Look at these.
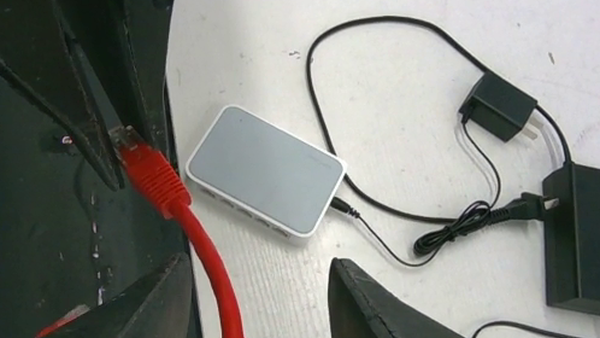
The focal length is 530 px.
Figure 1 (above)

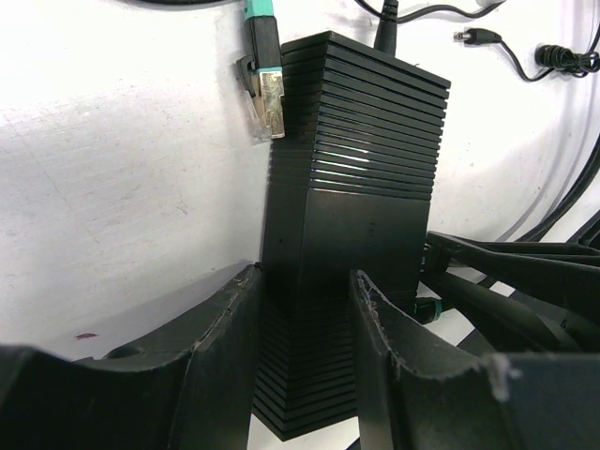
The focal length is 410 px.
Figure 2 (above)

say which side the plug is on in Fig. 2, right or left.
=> Right
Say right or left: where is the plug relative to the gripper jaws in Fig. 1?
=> Right
